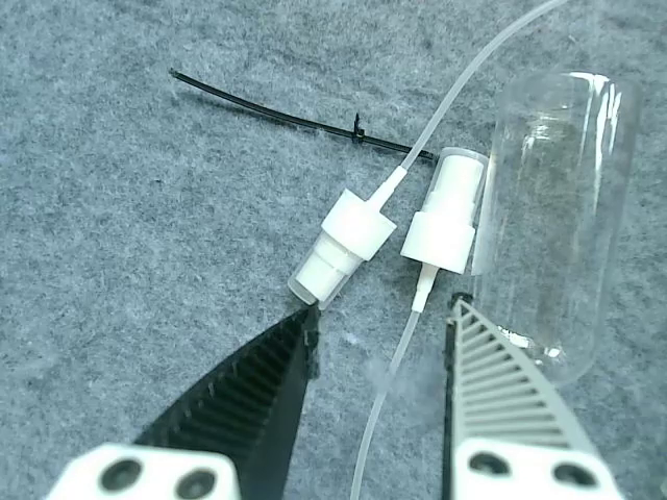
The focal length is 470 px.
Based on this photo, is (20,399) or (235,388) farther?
(20,399)

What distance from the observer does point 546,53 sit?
6.83 inches

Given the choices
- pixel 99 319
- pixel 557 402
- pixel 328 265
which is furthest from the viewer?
pixel 99 319

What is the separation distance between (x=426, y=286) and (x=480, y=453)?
9.6 centimetres

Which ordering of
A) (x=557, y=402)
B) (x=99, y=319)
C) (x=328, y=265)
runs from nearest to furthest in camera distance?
(x=557, y=402) < (x=328, y=265) < (x=99, y=319)

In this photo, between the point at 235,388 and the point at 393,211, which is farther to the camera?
the point at 393,211

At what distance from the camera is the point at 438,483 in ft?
0.582

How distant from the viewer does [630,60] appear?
6.70 inches

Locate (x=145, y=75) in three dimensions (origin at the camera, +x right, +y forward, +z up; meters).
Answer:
(-0.076, 0.190, 0.070)

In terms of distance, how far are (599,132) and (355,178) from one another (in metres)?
0.090

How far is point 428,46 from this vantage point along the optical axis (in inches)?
7.01

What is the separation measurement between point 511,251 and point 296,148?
9.0 cm

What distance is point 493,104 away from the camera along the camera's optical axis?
17.6cm

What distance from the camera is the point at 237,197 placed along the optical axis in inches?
7.34

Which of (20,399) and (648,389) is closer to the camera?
(648,389)

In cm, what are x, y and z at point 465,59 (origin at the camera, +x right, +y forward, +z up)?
(4.9, 17.7, 7.1)

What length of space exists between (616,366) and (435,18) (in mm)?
145

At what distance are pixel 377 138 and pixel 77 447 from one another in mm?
174

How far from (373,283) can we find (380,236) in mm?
23

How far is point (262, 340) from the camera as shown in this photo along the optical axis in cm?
11.9

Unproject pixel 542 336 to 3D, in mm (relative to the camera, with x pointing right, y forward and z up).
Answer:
(77, 174, -32)

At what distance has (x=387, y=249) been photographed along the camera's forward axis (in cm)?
18.0

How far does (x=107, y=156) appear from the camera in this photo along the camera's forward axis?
19.2cm
